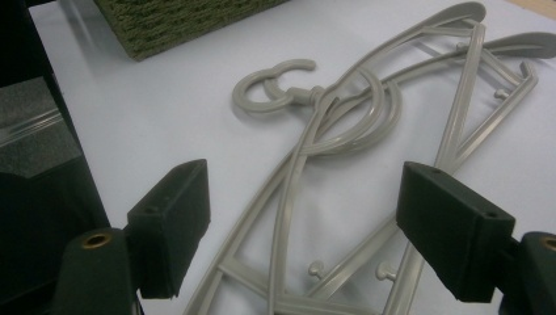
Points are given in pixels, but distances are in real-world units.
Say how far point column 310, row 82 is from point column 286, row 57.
Roughly 47 millimetres

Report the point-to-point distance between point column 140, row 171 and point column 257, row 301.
Roughly 138 millimetres

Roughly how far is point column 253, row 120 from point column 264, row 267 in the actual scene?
Roughly 129 millimetres

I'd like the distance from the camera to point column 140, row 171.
Roughly 232 millimetres

